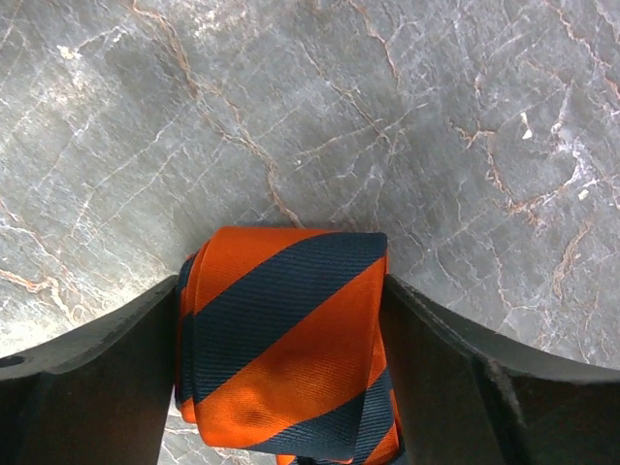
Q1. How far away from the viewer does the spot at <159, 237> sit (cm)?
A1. I'd estimate 14.5 cm.

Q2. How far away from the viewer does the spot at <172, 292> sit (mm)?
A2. 123 mm or so.

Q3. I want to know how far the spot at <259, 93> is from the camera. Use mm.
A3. 134 mm or so.

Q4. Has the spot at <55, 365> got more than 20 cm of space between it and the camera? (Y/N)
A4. N.

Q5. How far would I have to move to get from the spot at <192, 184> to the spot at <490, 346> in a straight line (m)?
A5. Roughly 0.101 m in a straight line.

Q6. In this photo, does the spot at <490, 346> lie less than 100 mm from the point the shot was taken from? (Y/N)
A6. Y.

